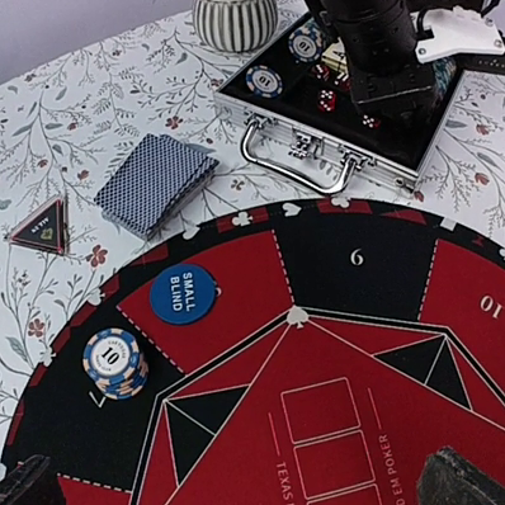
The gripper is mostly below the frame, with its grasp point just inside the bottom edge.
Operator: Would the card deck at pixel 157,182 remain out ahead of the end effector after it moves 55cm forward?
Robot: No.
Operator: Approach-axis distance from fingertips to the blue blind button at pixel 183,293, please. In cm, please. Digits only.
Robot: 21.1
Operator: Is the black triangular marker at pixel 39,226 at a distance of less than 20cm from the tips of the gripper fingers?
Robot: No.
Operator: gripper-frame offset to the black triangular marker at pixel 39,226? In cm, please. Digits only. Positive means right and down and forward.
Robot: -17.4, 3.7, 27.6
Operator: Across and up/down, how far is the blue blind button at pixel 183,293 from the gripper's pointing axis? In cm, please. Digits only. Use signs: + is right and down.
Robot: -3.8, 6.7
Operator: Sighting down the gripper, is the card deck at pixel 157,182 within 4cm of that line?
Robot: No.
